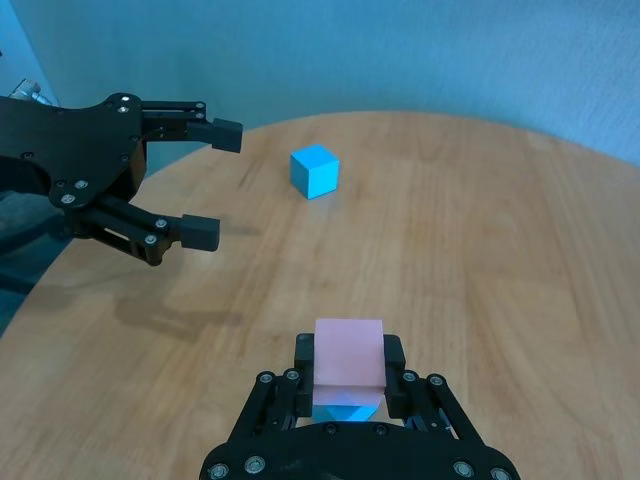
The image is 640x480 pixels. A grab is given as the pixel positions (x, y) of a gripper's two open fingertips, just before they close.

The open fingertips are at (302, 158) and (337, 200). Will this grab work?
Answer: Yes

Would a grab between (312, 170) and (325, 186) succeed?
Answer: No

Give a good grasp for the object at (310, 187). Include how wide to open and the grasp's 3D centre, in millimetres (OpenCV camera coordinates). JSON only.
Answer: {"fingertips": [[274, 182], [352, 177]], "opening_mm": 70, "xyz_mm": [-5, -55, 347]}

